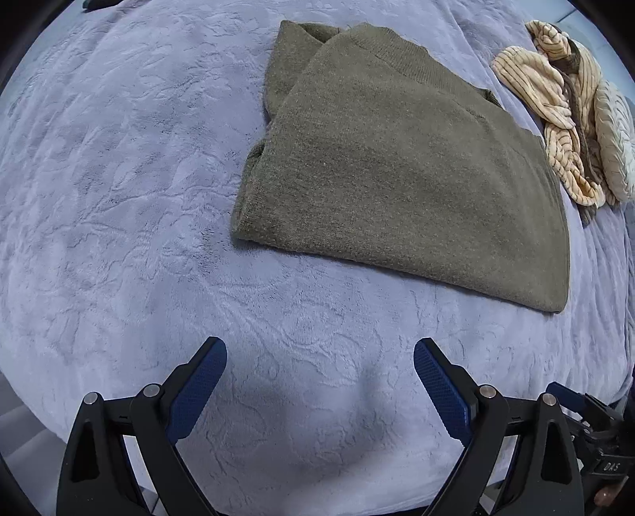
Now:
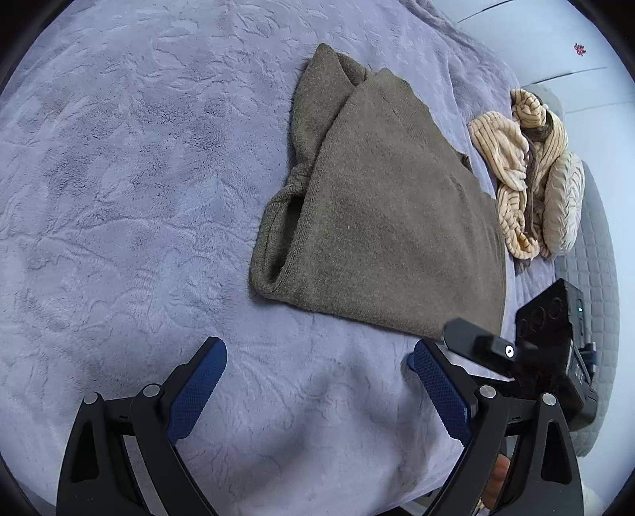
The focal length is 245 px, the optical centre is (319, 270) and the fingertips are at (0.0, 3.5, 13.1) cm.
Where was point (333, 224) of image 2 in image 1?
[305, 164]
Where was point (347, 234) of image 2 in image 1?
[324, 171]
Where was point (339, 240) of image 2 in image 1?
[316, 178]
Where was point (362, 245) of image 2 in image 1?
[347, 180]
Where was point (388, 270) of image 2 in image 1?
[388, 205]
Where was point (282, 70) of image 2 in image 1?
[252, 55]
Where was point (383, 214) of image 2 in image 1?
[367, 146]
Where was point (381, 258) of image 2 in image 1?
[375, 192]
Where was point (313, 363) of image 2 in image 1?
[299, 307]
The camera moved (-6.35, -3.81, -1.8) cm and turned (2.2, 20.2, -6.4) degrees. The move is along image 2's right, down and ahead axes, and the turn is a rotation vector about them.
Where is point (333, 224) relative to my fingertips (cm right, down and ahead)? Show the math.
In image 1: (305, 164)
Lens distortion: small
Without the rotation = (305, 164) rotated by (-2.2, -20.2, 6.4) degrees = (227, 161)
Disparity in x = 227 - 333 = -106 px
Pixels from centre = 227 - 319 = -92 px
Depth = (focal length * move right - pixels from centre * move ahead) / disparity = (245 * (-6.35) - (-92) * (-1.8)) / (-106) = (-1555.75 - 165.6) / (-106) = -1721.35 / (-106) = 16.2 cm
Right of the camera = (x - centre x) * depth / focal length = (333 - 319) * 16.2 / 245 = 0.9 cm
Down from the camera = (y - centre y) * depth / focal length = (224 - 270) * 16.2 / 245 = -3.0 cm
Offset = (right, down, depth) - fingertips = (0.9, -3.0, 16.2) - (0.0, 3.5, 13.1) = (0.9, -6.5, 3.1) cm
Would closing now pinch that exact spot? no
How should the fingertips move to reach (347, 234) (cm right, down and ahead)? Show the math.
In image 1: (324, 171)
Lens distortion: small
Without the rotation = (324, 171) rotated by (-2.2, -20.2, 6.4) degrees = (247, 174)
Disparity in x = 247 - 347 = -100 px
Pixels from centre = 247 - 319 = -72 px
Depth = (focal length * move right - pixels from centre * move ahead) / disparity = (245 * (-6.35) - (-72) * (-1.8)) / (-100) = (-1555.75 - 129.6) / (-100) = -1685.35 / (-100) = 16.9 cm
Right of the camera = (x - centre x) * depth / focal length = (347 - 319) * 16.9 / 245 = 1.9 cm
Down from the camera = (y - centre y) * depth / focal length = (234 - 270) * 16.9 / 245 = -2.5 cm
Offset = (right, down, depth) - fingertips = (1.9, -2.5, 16.9) - (0.0, 3.5, 13.1) = (1.9, -6.0, 3.8) cm
Would closing now pinch that exact spot? no
